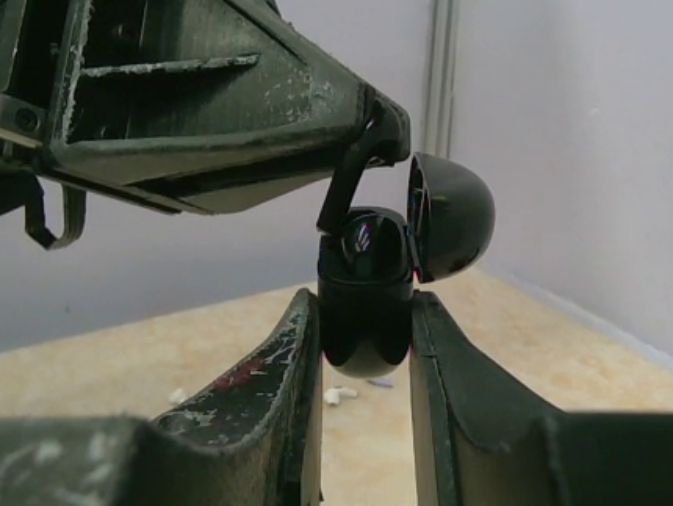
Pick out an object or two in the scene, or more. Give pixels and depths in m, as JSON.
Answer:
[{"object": "pale white earbud", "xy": [341, 392], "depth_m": 0.591}, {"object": "black charging case", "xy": [362, 317], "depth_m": 0.124}]

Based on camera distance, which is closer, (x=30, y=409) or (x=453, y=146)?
(x=30, y=409)

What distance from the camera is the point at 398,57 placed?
0.850 metres

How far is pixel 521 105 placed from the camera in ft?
2.545

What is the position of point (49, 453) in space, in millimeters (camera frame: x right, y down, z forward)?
(-15, 11, 35)

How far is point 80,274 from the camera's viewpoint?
741 mm

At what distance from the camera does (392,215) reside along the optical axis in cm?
12.8

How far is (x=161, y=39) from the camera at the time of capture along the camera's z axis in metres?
0.166

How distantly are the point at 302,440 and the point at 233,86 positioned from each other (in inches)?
3.48

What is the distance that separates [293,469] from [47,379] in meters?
0.594

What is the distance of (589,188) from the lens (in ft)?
2.328

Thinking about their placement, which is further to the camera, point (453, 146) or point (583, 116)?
point (453, 146)

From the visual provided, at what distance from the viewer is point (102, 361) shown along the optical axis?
64.4 centimetres

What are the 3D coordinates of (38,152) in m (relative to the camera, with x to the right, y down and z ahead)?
(-0.078, -0.026, 0.166)

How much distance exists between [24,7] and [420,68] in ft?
2.508

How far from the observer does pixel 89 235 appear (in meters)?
0.730

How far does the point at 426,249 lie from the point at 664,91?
1.962 feet

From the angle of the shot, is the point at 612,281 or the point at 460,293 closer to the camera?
the point at 612,281
